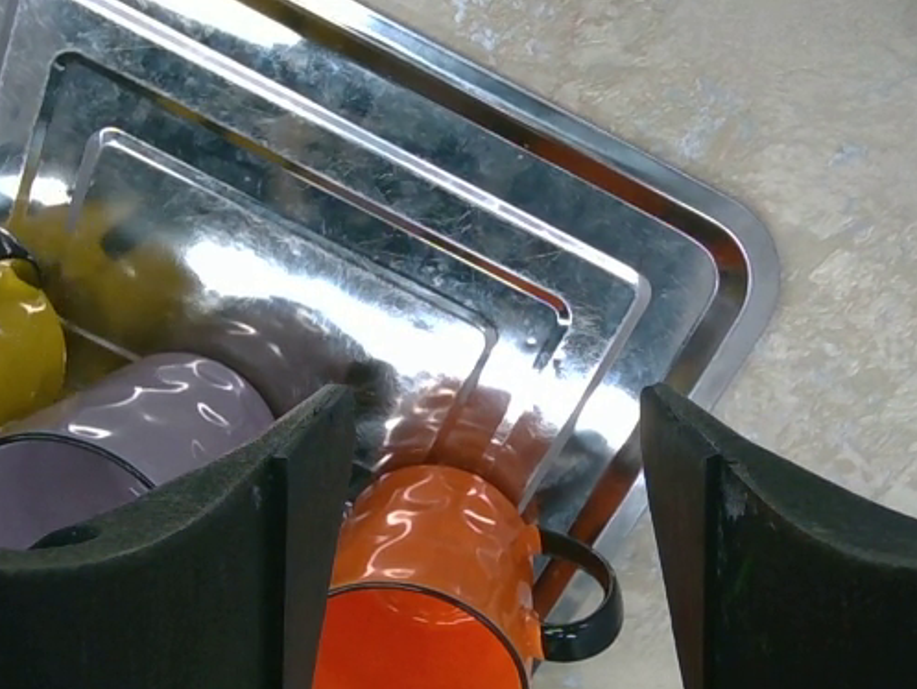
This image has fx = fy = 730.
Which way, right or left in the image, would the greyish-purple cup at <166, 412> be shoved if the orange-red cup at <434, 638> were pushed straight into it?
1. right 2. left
2
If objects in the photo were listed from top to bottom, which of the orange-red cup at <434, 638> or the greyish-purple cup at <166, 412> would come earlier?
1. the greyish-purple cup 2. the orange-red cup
1
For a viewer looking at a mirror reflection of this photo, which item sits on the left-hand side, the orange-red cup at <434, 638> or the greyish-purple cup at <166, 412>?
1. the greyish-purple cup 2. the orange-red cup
2
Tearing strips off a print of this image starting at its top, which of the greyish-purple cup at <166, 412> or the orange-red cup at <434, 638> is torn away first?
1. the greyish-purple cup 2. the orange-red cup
1
